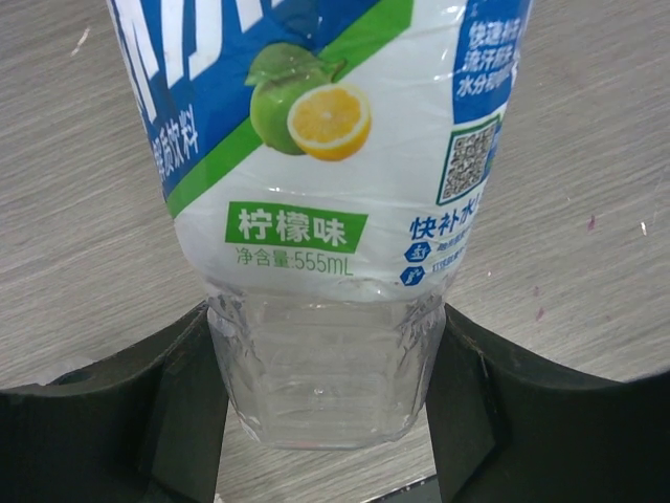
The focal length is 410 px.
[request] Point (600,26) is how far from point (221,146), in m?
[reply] About 0.34m apart.
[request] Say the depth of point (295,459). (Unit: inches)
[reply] 11in.
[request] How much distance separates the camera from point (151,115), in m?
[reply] Roughly 0.07m.
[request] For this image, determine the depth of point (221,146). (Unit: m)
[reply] Approximately 0.07m.
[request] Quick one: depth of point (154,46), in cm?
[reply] Its depth is about 6cm.
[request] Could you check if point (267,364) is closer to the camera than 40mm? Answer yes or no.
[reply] No
